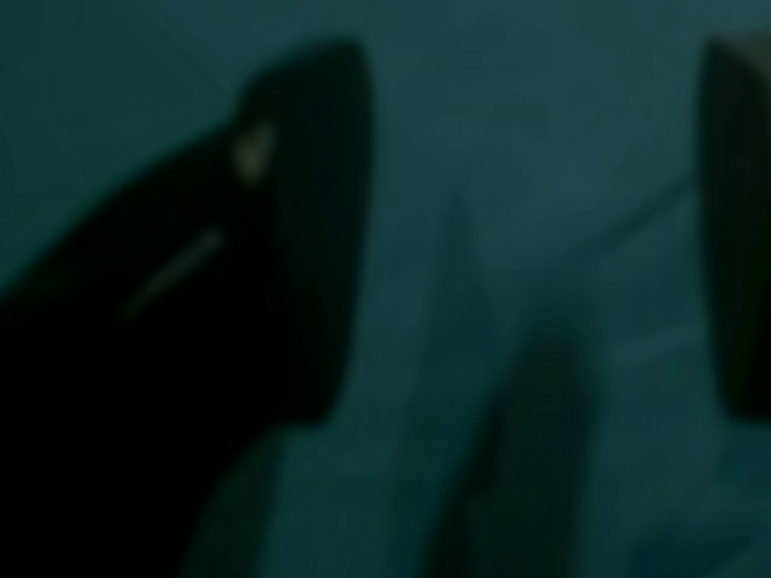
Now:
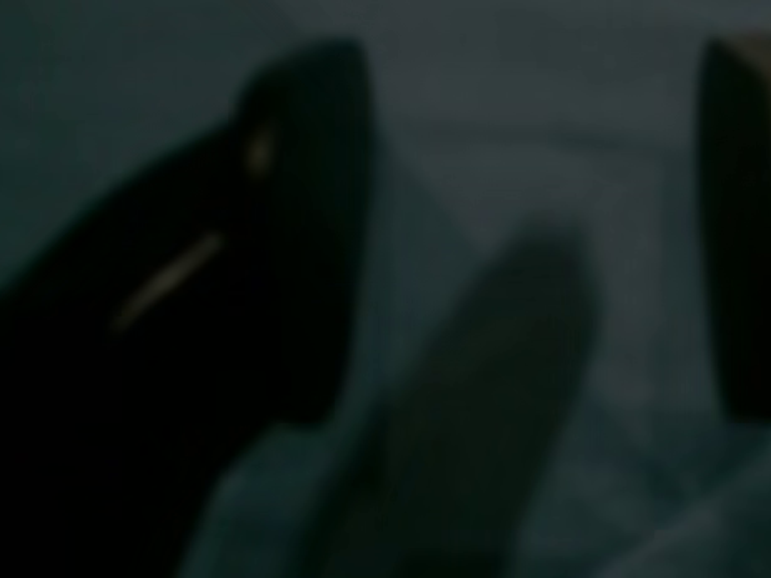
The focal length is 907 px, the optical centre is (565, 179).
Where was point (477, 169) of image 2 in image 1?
[246, 539]
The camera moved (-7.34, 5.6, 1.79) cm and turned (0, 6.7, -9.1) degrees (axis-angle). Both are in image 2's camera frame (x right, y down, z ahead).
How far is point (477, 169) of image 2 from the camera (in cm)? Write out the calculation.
Match in image 1: (246, 539)
Lens distortion: small
Without the rotation = (246, 539) rotated by (0, -6.7, 9.1) degrees = (64, 492)
Parallax in x = 64 − 477 = -413 px
Pixels from centre = 64 − 565 = -501 px
Depth = (focal length × move right − pixels from centre × move ahead) ÷ parallax = (907 × (-7.34) − (-501) × 1.79) ÷ (-413) = (-6657.38 − (-896.79)) ÷ (-413) = -5760.59 ÷ (-413) = 13.9 cm
